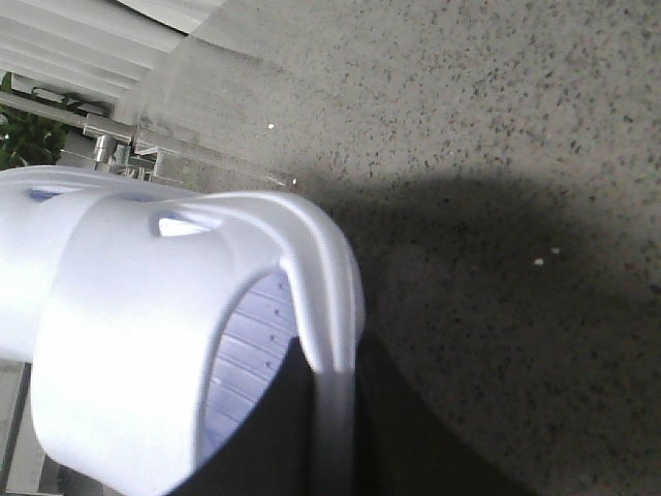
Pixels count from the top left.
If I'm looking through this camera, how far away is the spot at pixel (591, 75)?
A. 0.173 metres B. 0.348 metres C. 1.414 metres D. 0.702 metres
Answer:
A
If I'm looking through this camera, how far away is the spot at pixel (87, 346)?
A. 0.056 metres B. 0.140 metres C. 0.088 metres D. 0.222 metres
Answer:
B
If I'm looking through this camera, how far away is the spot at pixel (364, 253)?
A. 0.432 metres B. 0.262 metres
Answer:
B
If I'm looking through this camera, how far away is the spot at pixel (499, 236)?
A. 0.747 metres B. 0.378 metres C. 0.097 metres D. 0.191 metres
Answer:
D
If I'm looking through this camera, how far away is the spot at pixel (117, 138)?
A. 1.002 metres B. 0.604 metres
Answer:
A
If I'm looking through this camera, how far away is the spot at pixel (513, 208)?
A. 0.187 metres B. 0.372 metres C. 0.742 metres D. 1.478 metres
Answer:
A
